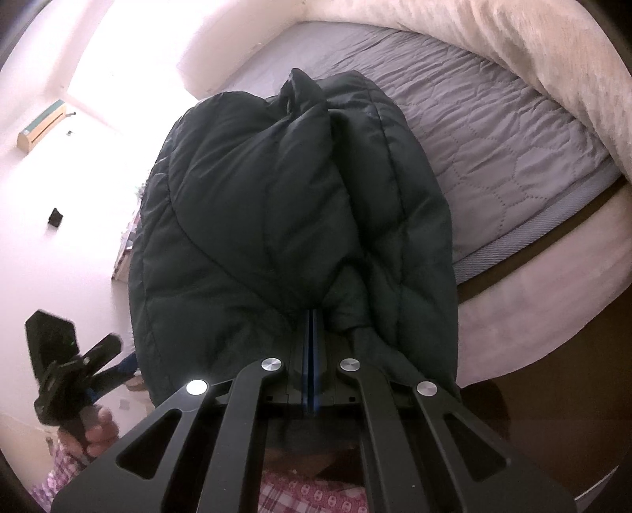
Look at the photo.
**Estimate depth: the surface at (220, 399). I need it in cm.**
Looks like 6.4 centimetres.

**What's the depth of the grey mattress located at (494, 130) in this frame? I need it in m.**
It's 0.140 metres away.

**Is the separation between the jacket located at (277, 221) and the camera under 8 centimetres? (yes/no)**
No

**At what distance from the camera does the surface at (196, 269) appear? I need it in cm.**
Maybe 12.3 centimetres.

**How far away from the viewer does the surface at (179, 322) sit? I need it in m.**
The camera is 0.116 metres from the surface at (179, 322).

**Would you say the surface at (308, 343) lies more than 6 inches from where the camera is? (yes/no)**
No

